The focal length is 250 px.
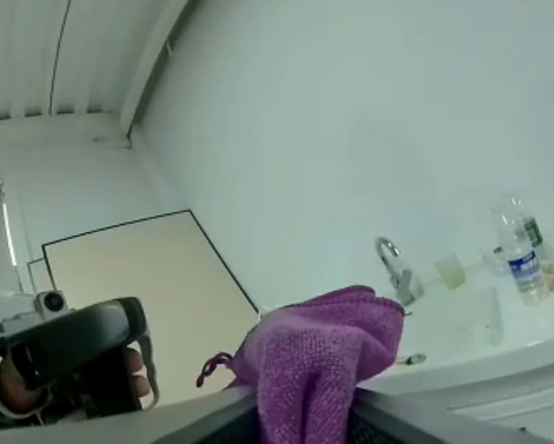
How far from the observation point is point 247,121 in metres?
1.225

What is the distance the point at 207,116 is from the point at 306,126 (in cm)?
66.8

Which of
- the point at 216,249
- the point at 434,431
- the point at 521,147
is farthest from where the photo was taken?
the point at 216,249

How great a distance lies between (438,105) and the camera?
0.690 meters

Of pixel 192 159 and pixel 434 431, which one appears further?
pixel 192 159

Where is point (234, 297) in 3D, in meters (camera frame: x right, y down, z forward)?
(-0.246, 0.420, 1.377)

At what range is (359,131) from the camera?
0.879 m

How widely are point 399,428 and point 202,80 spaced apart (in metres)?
1.679

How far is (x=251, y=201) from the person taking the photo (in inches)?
50.82

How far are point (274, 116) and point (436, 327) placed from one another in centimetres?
105.7

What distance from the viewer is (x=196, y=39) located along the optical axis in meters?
1.402

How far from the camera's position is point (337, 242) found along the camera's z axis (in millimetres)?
1004

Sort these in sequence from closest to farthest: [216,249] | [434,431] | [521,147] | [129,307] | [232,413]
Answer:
[434,431] → [232,413] → [129,307] → [521,147] → [216,249]

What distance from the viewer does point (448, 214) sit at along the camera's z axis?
28.11 inches

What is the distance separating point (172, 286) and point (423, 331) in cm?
117.7

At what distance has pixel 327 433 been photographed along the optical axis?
0.067m

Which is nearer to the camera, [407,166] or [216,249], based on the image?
[407,166]

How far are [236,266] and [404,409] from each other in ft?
4.703

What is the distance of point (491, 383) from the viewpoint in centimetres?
31.1

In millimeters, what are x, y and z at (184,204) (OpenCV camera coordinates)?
(-617, -124, 1685)

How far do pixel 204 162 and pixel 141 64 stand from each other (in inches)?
33.35

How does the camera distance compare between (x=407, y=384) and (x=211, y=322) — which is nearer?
(x=407, y=384)

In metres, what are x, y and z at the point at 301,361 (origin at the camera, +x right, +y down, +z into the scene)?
(0.007, 0.048, 0.078)
